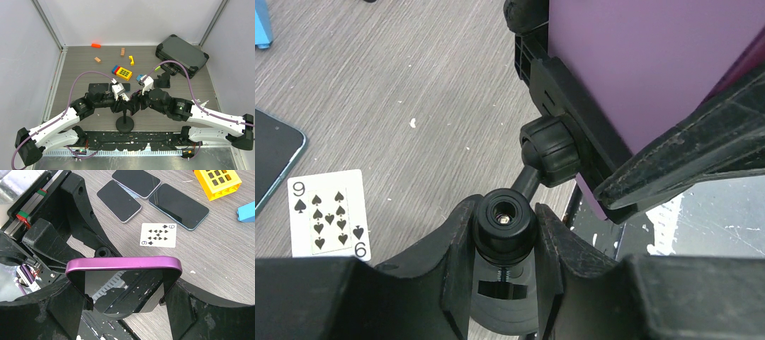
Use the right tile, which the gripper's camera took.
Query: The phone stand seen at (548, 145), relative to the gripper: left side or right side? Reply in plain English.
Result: From what I can see, right.
